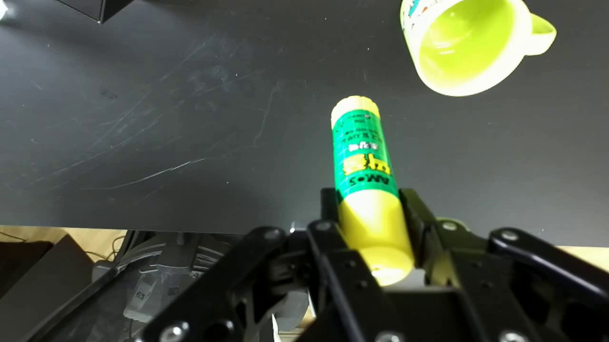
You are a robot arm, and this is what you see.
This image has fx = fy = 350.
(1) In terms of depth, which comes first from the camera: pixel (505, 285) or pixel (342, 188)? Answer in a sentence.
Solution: Pixel (505, 285) is closer.
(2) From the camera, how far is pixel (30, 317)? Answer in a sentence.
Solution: That's 70.3 in.
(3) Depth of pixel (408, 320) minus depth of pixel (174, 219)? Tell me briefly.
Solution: -20.4 in, approximately.
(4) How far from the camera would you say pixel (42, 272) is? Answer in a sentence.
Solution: I'd estimate 73.7 in.
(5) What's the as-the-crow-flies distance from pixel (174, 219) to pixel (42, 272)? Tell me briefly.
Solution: ~70.7 in
